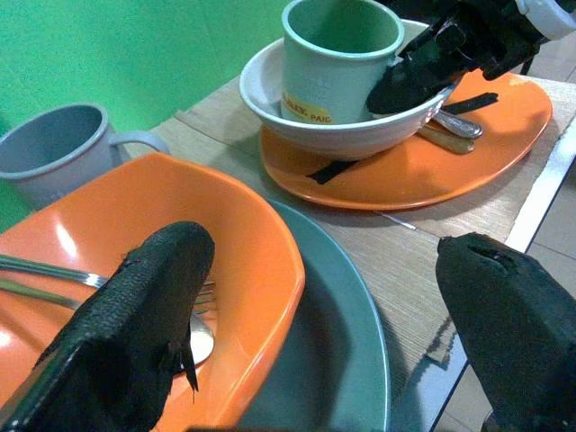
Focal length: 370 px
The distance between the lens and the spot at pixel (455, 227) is 24 cm.
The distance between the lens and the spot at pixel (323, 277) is 20 cm.
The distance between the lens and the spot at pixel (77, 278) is 21 cm.
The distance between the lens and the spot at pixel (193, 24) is 37 cm.
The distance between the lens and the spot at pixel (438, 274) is 10 cm.
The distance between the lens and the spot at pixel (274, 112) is 29 cm.
